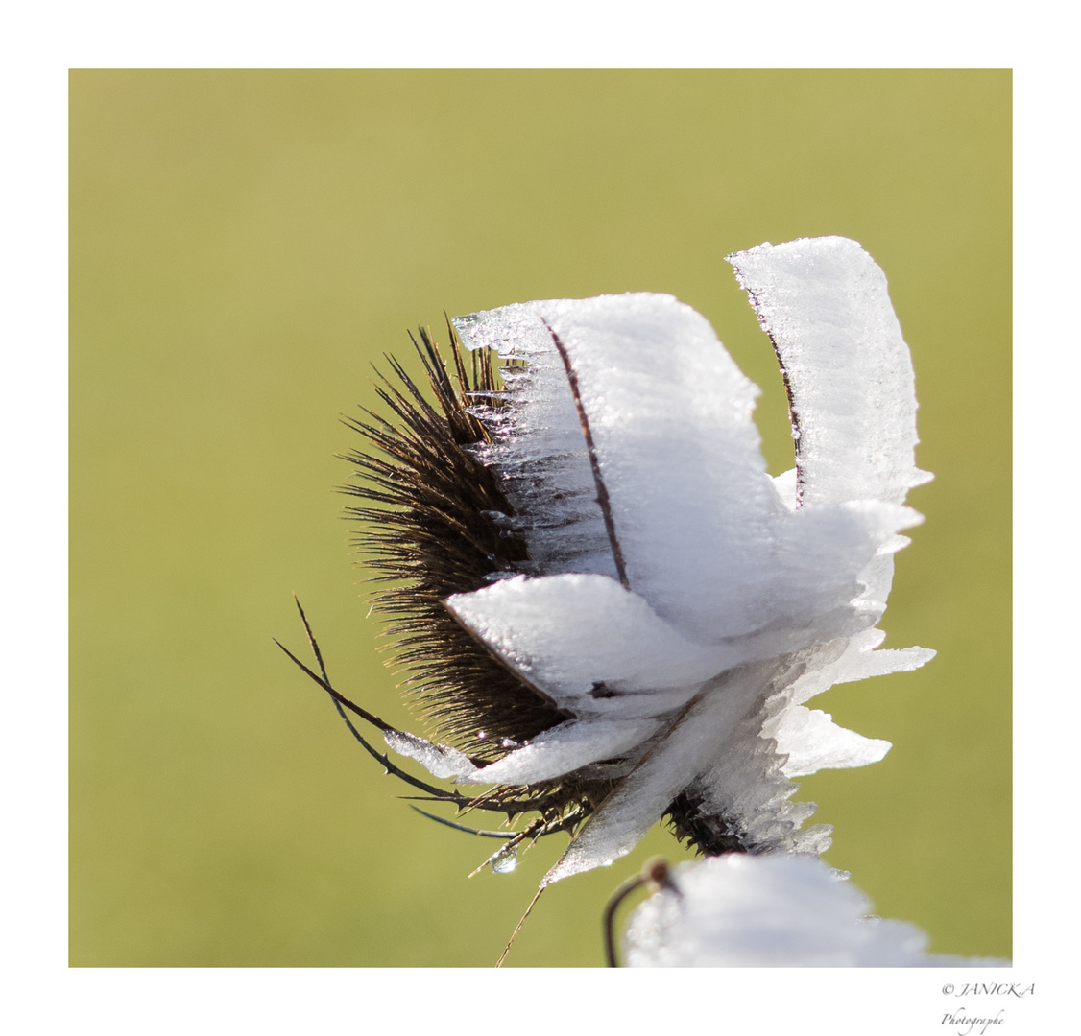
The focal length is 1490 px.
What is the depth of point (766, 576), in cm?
15.5
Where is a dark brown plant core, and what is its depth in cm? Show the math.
Pixel: (455, 556)
Edges: (391, 358), (559, 829)
Apparent size = √((559 − 391)² + (829 − 358)²) = 500 px
Real size ≈ 5.8 cm
Depth = focal length × real size / apparent size = 1490 × 5.8 / 500 = 17.3 cm
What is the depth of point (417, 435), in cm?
17.3
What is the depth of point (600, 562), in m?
0.160
